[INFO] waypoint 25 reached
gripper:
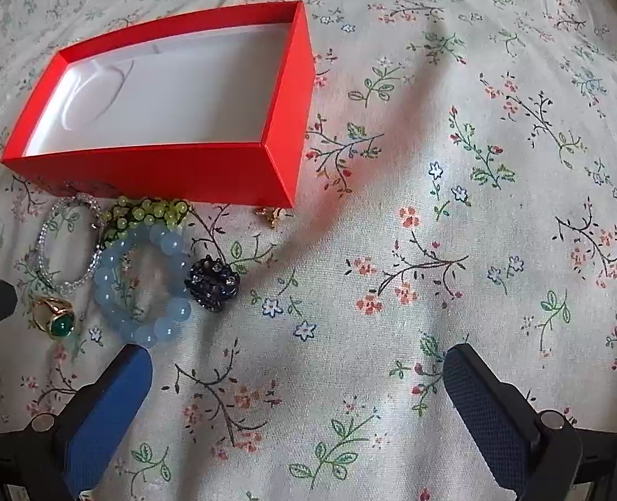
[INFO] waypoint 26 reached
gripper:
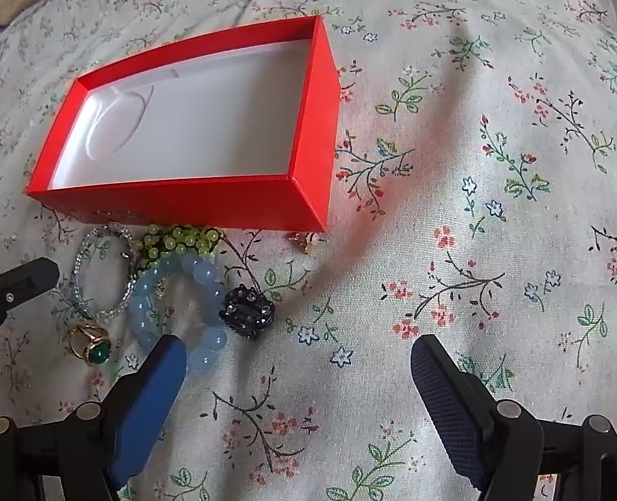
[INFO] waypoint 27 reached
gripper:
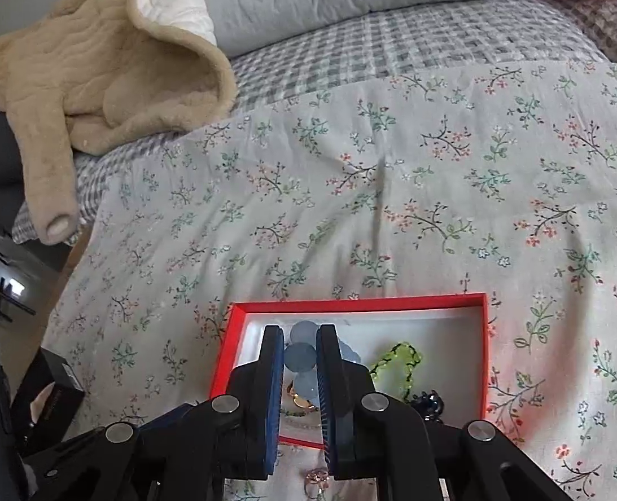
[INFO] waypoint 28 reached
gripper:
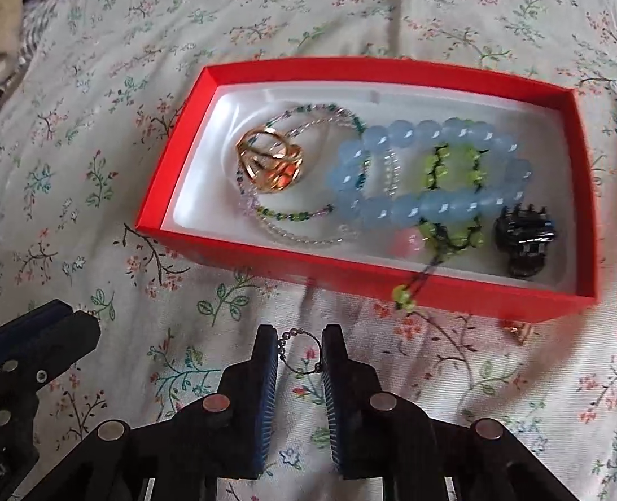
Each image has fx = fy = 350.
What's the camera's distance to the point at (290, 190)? Around 5.8 inches
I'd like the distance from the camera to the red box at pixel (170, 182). Around 5.8 inches
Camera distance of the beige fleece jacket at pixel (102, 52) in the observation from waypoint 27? Around 28.9 inches
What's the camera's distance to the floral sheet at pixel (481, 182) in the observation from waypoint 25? Around 6.6 inches
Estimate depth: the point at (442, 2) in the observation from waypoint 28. Around 9.1 inches
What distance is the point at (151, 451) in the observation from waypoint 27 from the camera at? Around 2.5 inches
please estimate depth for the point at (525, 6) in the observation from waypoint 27 Around 15.5 inches
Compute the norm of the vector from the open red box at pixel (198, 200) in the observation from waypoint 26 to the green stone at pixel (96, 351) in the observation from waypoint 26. Around 4.5 inches
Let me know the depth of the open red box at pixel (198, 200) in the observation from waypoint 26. Around 5.8 inches
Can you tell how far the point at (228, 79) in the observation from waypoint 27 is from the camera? Around 18.6 inches
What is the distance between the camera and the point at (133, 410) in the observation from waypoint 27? Around 11.8 inches
